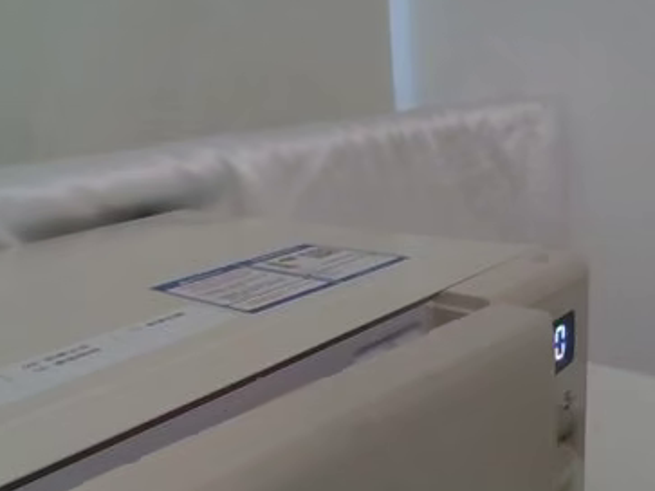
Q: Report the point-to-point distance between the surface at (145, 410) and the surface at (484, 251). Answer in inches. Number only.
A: 7.1
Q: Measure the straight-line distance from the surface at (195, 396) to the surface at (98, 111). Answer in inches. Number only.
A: 18.5
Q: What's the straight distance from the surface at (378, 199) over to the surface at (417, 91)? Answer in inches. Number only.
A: 12.9
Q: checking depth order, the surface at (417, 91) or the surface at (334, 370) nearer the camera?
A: surface at (334, 370)
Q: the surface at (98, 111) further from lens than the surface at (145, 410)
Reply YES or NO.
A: YES
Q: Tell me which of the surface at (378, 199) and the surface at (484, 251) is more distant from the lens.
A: surface at (378, 199)
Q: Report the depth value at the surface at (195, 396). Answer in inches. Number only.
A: 7.3
